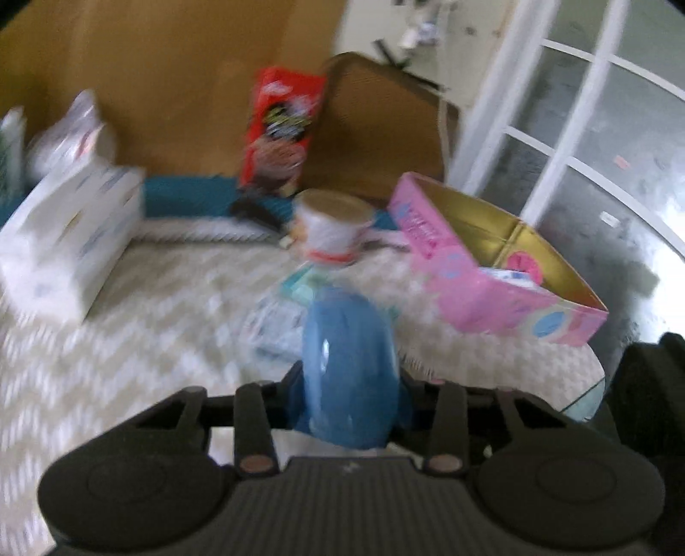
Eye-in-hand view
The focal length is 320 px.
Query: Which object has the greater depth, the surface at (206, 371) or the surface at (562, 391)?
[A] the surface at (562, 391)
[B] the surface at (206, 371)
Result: [A]
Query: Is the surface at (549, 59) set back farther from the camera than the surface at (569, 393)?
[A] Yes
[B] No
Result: [A]
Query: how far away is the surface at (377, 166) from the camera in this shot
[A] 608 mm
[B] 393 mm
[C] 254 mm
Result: [A]
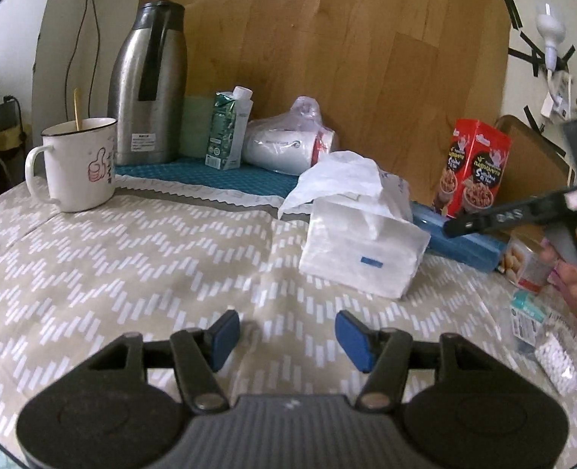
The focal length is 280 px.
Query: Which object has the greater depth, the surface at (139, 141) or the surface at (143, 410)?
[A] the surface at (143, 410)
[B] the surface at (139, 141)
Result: [B]
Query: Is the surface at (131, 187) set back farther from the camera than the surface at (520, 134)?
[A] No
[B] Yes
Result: [A]
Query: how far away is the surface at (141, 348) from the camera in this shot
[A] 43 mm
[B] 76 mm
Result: [B]
